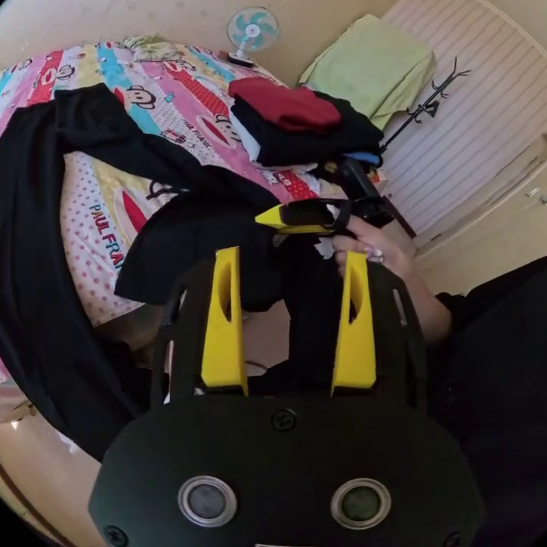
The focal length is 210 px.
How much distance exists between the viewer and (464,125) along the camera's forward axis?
122.2 cm

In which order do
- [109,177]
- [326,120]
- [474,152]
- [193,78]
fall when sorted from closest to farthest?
1. [109,177]
2. [326,120]
3. [193,78]
4. [474,152]

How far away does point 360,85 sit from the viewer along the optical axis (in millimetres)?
1438

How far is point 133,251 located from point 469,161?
2.690 meters

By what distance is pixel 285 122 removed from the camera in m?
0.488

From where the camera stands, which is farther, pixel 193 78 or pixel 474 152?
pixel 474 152

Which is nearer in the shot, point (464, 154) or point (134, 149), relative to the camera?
point (134, 149)

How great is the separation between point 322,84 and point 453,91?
1.388 meters

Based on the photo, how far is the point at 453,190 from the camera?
1662 mm

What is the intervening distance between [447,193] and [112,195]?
271.2 cm

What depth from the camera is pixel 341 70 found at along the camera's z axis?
145.3cm

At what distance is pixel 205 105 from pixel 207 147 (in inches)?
11.98

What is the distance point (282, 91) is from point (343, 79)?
72.04 inches

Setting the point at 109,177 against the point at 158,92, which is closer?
the point at 109,177

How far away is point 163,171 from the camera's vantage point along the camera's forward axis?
1.340ft

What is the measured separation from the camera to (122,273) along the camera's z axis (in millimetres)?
326

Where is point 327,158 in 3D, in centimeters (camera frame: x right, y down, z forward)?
(17.5, -38.2, 62.9)

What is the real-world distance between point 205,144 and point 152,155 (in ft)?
0.644

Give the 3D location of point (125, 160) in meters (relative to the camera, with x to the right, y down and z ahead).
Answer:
(-0.348, -0.245, 0.381)

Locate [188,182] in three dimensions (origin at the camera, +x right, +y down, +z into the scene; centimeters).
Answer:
(-18.8, -19.2, 41.9)

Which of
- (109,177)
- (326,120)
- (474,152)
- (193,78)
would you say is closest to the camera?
(109,177)

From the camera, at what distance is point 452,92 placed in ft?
3.563

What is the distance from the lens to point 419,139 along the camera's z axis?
162.7 centimetres
